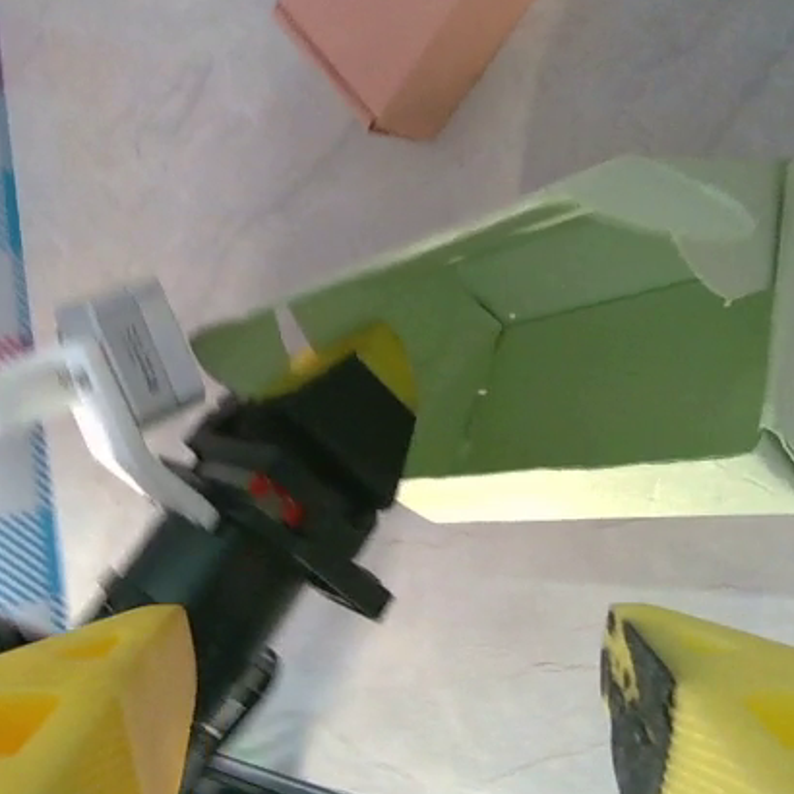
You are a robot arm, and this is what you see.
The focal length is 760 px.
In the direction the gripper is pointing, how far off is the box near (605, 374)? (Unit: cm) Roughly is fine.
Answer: 20 centimeters.
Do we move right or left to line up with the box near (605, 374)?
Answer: Right.
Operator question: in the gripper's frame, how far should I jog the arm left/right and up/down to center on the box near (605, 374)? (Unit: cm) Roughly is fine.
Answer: 8 centimeters right; 6 centimeters down.
